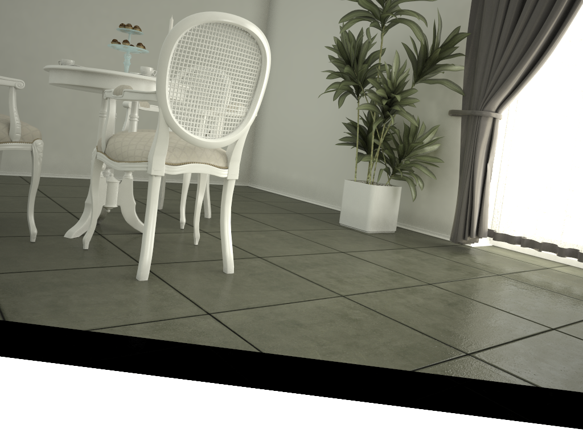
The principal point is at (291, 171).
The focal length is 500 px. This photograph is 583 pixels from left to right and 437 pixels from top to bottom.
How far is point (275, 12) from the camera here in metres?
5.77

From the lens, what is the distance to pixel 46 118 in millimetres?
4588

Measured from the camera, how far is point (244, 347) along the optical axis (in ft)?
4.78

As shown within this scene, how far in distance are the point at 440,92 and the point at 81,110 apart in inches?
128

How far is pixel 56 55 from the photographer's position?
4571mm

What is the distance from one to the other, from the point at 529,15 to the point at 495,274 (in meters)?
1.61

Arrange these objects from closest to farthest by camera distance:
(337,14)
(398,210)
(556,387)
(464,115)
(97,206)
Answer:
(556,387) < (97,206) < (464,115) < (398,210) < (337,14)

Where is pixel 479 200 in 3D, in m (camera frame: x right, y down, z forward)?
(1.23, 0.19, 3.29)

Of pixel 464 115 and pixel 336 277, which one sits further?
pixel 464 115

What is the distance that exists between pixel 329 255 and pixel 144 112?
122 inches

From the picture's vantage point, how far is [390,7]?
137 inches

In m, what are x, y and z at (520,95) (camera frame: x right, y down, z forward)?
(1.51, -0.50, 3.32)

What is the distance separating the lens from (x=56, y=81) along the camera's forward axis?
7.87 feet

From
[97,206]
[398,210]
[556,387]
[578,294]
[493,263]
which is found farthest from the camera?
[398,210]

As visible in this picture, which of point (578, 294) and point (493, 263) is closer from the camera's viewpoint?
point (578, 294)

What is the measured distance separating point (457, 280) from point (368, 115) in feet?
6.01

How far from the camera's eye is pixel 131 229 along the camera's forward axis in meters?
2.84

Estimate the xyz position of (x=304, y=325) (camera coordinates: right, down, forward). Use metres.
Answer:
(0.04, 0.52, 1.69)

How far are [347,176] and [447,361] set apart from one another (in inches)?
126

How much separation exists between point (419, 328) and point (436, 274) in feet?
2.97

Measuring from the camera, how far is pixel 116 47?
2597 mm

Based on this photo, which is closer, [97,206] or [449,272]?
[97,206]

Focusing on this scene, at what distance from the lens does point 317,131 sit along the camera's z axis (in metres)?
5.07
